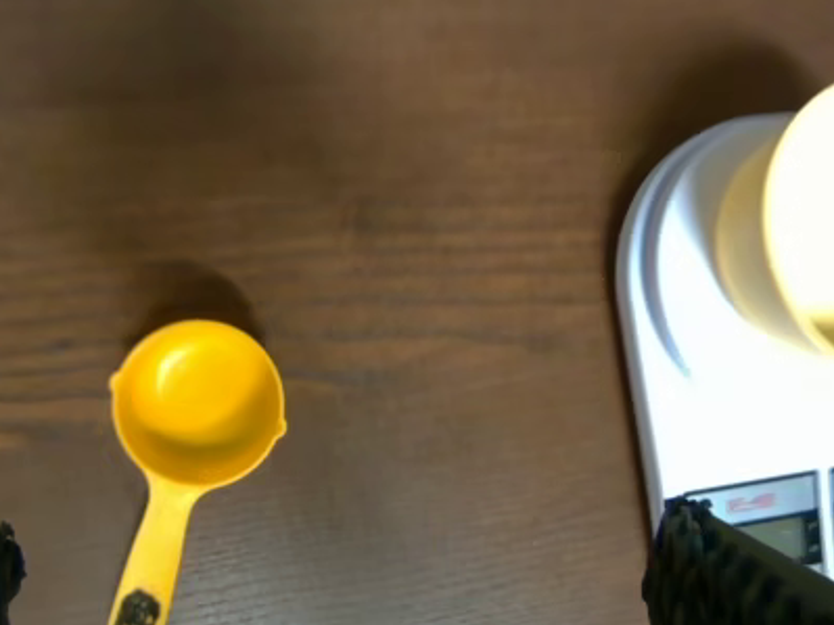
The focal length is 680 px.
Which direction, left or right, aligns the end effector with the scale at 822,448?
right
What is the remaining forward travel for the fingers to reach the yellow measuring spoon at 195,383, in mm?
175
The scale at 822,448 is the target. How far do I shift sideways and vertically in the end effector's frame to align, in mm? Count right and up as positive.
[216, -114]
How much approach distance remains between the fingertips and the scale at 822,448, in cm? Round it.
17
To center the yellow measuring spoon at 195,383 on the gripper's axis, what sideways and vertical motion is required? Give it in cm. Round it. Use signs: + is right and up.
[-6, -8]
